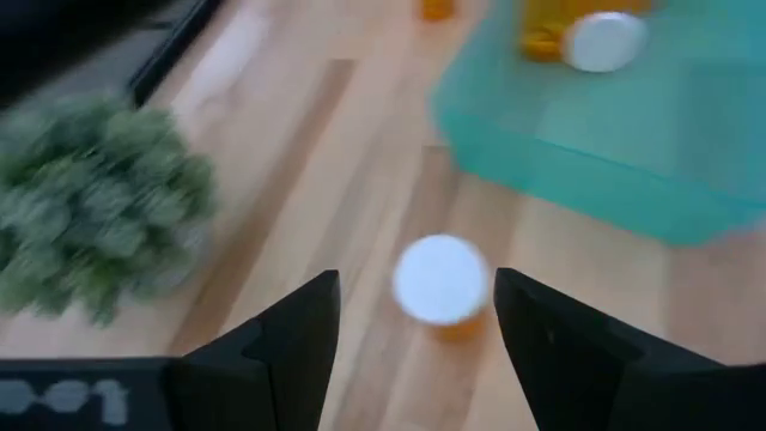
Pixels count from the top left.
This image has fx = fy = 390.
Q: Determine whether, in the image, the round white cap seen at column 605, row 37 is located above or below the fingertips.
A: above
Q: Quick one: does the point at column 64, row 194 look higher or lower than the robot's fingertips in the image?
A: higher
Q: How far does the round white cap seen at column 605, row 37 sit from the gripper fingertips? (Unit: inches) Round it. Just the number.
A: 11
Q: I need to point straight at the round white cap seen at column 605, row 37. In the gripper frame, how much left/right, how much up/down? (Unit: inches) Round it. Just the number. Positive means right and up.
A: 6, 3
